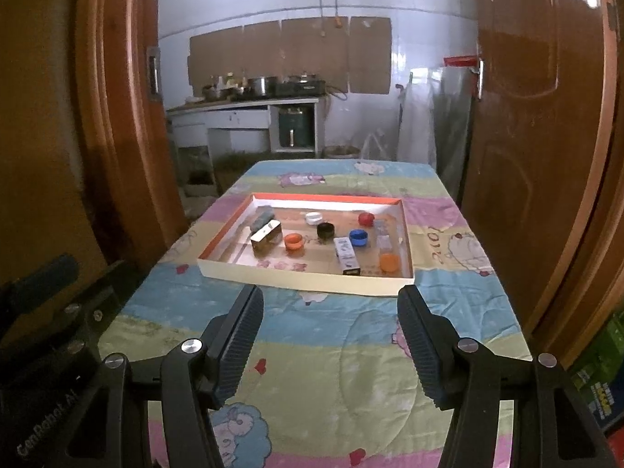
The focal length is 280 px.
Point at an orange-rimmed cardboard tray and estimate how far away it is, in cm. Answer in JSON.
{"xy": [326, 275], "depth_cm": 34.5}
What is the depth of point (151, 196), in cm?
40.3
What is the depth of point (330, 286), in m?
0.352
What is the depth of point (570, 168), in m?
0.455
